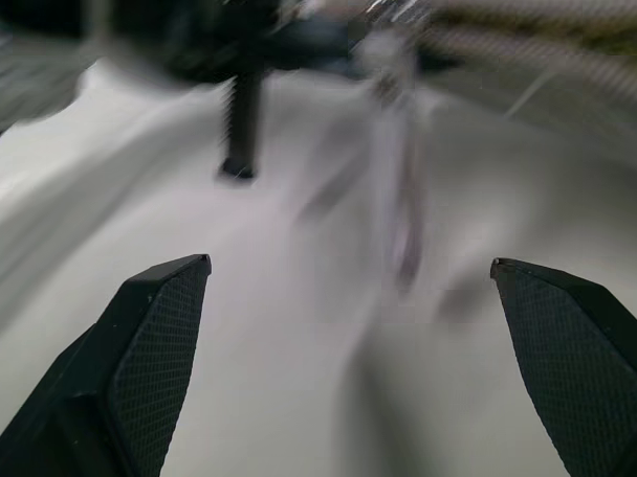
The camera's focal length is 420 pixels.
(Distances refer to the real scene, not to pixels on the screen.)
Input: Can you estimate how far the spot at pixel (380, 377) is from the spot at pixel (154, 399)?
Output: 8.2 cm
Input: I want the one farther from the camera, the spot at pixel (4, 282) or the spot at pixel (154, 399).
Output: the spot at pixel (4, 282)
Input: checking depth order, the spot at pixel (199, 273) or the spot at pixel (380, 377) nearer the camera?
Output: the spot at pixel (199, 273)
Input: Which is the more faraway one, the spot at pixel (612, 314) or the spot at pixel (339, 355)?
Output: the spot at pixel (339, 355)
